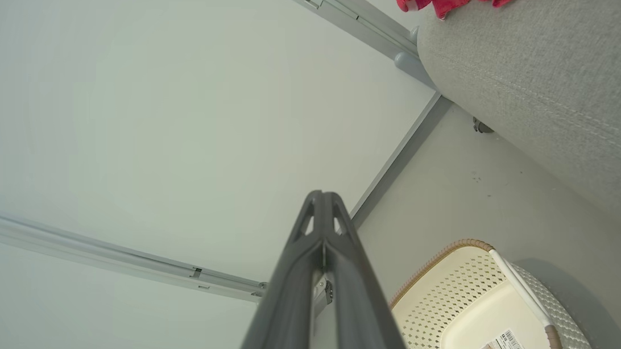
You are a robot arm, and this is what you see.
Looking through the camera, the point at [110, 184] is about 85cm away.
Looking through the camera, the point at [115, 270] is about 88cm away.
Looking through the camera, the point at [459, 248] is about 44cm away.
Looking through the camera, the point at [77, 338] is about 75cm away.
